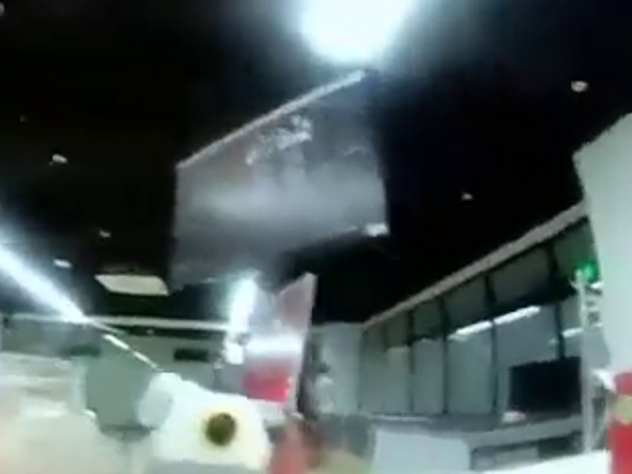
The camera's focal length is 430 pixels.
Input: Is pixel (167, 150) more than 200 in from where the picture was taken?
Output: No
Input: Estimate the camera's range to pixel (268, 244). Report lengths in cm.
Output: 80.5
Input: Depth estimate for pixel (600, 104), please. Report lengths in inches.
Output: 83.1
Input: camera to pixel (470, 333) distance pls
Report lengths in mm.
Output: 4477
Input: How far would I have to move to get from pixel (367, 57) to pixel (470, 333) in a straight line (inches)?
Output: 134.7
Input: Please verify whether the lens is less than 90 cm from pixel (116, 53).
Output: No
